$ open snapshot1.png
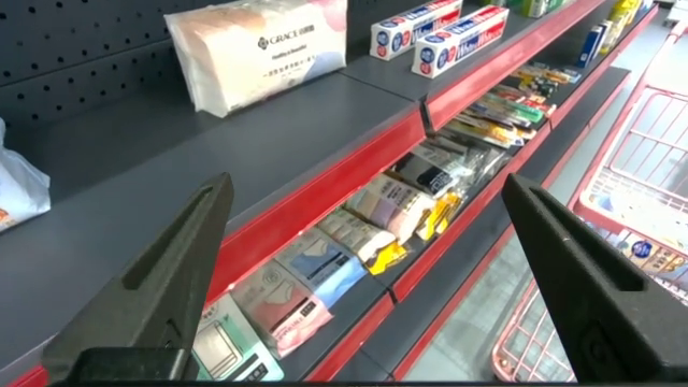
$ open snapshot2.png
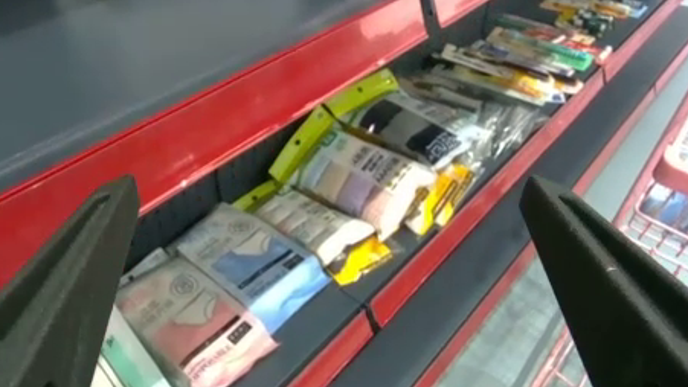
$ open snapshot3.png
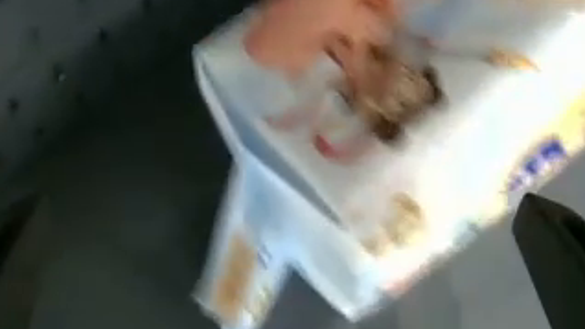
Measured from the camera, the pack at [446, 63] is 6.7 inches away.
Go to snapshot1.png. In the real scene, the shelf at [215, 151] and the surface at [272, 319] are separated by 15.1 inches, point to point.
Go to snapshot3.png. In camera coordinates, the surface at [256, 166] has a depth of 6.6 inches.
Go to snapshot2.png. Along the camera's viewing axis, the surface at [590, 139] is 65.0 inches out.
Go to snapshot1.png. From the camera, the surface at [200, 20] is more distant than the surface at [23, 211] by 2.9 inches.
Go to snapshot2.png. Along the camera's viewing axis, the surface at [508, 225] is 52.3 inches out.
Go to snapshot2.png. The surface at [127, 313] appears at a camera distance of 23.9 inches.
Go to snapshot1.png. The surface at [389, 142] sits 15.7 inches from the camera.
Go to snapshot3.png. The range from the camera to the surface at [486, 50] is 6.7 inches.
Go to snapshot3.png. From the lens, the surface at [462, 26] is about 6.9 inches away.
